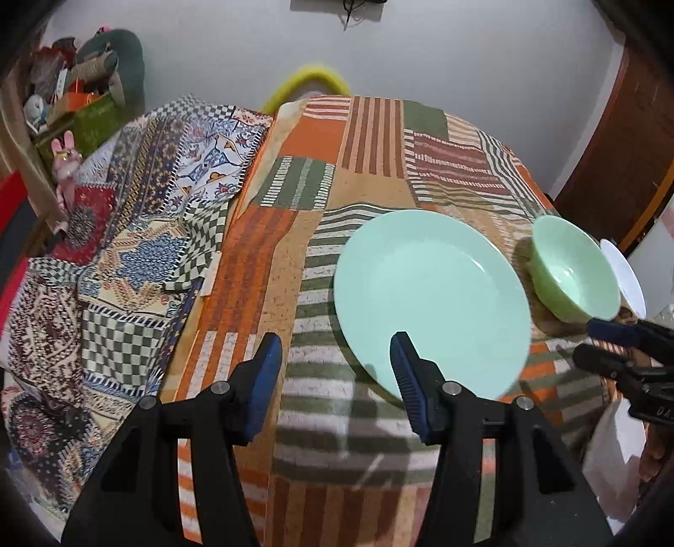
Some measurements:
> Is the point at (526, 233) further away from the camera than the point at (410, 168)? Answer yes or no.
No.
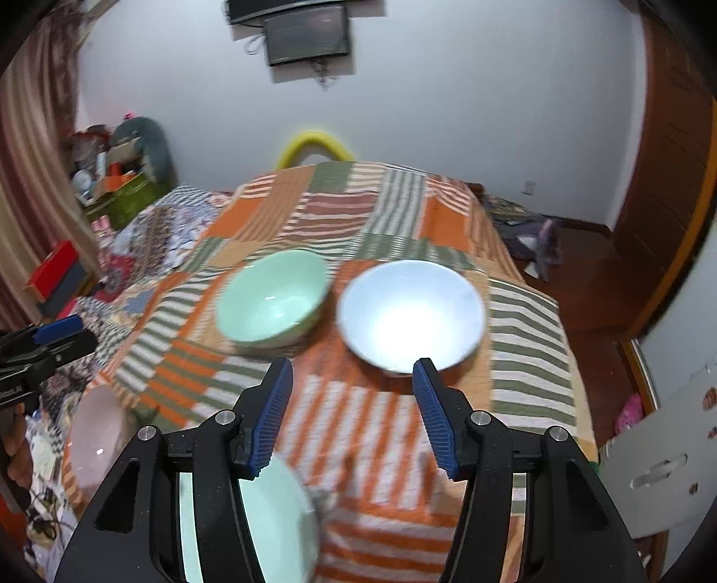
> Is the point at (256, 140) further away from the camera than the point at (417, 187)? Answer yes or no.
Yes.
